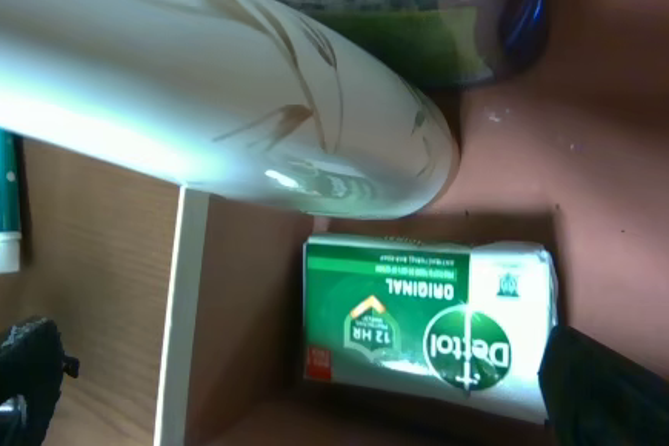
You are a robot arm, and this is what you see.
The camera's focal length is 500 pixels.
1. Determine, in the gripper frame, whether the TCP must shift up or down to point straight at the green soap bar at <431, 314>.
Shift down.
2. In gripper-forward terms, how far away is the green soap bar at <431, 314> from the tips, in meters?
Roughly 0.06 m ahead of the tips.
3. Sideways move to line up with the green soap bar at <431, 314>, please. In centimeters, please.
About 5 cm to the right, I think.
